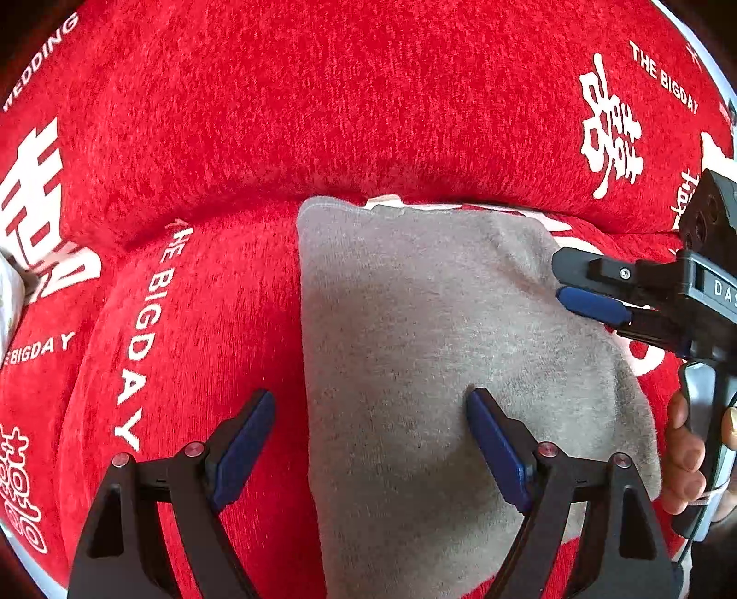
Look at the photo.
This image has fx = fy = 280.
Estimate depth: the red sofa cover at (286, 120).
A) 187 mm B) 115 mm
A
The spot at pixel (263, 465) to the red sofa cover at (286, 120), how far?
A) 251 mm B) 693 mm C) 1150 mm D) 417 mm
A
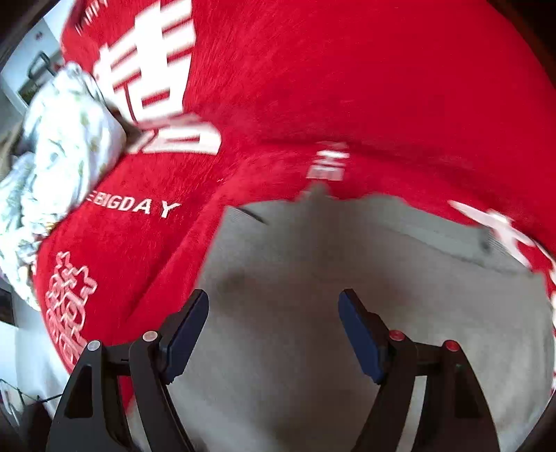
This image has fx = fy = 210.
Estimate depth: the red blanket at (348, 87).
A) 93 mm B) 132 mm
B
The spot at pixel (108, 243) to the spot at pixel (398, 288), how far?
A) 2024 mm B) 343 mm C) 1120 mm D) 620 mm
B
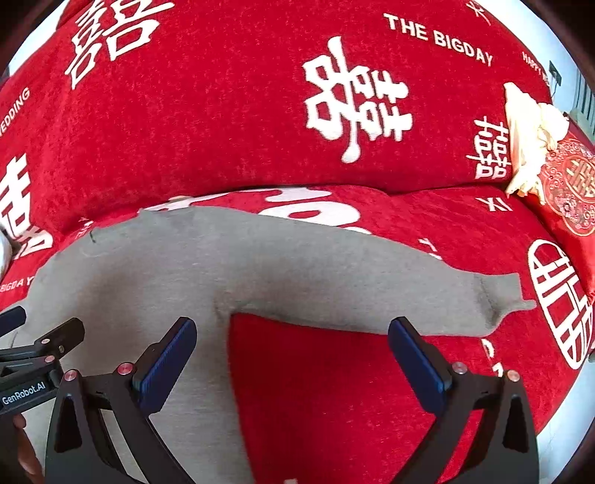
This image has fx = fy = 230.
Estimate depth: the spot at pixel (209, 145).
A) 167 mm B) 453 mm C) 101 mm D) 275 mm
D
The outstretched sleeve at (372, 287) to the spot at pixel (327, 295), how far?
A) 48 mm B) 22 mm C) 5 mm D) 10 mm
A
